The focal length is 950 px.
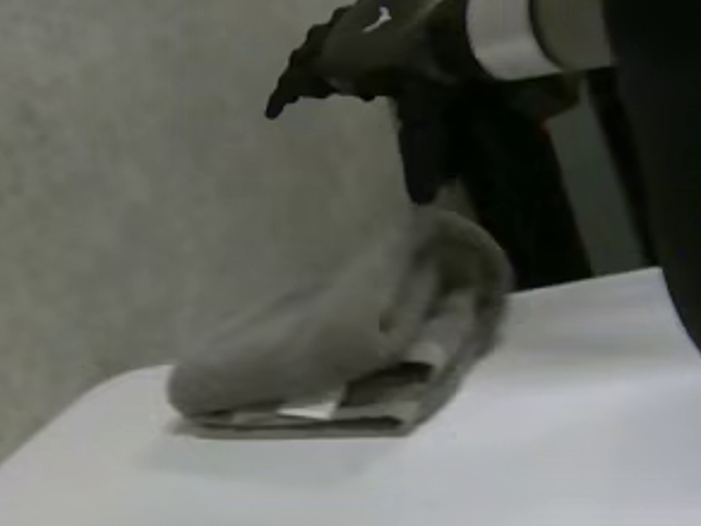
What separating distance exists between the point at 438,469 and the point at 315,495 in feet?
0.241

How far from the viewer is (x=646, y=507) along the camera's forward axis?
17.34 inches

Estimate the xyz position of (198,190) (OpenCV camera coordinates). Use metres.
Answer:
(-0.191, -0.090, 1.163)

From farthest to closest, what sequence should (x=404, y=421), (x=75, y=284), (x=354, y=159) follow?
(x=354, y=159)
(x=75, y=284)
(x=404, y=421)

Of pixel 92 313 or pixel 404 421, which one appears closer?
pixel 404 421

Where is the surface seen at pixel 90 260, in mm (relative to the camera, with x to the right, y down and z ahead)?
(-273, -3, 964)

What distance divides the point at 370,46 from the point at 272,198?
0.749 m

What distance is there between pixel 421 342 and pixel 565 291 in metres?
0.163

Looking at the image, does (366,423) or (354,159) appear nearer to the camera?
(366,423)

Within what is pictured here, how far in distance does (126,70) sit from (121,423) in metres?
0.471

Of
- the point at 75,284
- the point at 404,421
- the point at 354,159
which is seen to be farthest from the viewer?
the point at 354,159

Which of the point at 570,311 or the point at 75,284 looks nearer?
the point at 570,311

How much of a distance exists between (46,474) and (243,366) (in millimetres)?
214

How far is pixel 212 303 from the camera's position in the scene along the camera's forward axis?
1.142 m

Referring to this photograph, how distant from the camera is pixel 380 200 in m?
1.632

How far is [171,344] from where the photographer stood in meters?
1.055

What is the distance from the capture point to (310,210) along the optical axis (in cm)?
140.8

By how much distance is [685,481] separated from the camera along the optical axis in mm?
449

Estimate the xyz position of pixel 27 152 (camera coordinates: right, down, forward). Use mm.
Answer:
(-323, -111, 911)

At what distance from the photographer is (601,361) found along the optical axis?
0.589 m

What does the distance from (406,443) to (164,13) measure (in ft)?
2.570

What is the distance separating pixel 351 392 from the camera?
1.982 feet

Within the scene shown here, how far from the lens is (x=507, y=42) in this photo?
0.509 m
